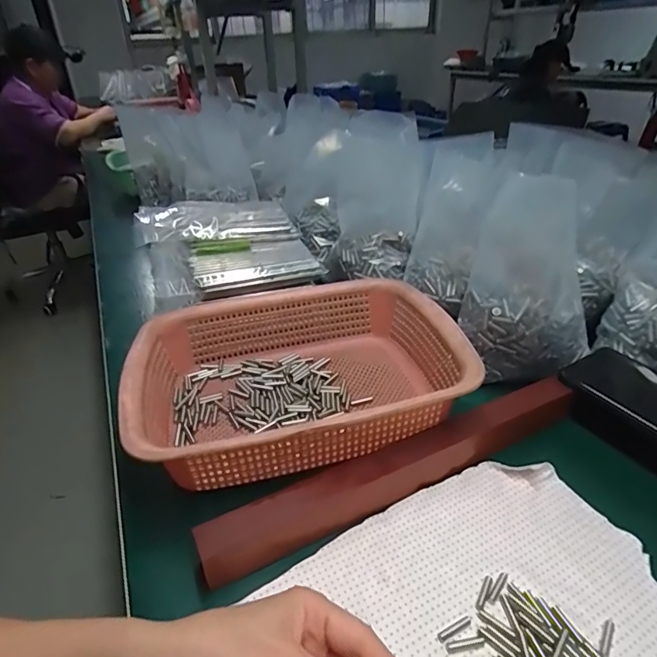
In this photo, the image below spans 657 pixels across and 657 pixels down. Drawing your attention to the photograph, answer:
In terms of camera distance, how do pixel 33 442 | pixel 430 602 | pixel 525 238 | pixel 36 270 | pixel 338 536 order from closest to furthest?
pixel 430 602, pixel 338 536, pixel 525 238, pixel 33 442, pixel 36 270

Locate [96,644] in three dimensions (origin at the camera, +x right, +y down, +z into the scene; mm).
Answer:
(-110, 149, 213)

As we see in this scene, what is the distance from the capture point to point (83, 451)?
4.723ft

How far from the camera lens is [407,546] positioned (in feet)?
1.08

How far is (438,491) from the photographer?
1.215ft

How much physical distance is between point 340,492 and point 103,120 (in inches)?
80.46

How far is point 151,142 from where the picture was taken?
0.95 metres

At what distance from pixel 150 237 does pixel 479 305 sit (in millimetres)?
380

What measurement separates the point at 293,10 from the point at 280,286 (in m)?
1.34

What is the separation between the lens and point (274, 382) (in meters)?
0.48

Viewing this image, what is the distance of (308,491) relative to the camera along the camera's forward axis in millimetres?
326

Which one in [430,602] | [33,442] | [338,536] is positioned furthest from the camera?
[33,442]

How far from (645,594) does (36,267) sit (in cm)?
255.1

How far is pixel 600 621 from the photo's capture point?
282 mm

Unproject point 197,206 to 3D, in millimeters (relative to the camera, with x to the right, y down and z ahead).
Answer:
(-174, -162, 602)

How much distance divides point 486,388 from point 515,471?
114mm

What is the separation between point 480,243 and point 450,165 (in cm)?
11.3

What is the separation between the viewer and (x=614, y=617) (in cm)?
28.4

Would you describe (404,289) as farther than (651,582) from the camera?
Yes

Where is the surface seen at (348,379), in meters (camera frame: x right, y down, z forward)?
(0.021, 0.056, 0.493)

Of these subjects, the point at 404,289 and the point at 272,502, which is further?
the point at 404,289

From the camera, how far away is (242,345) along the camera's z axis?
51.9cm
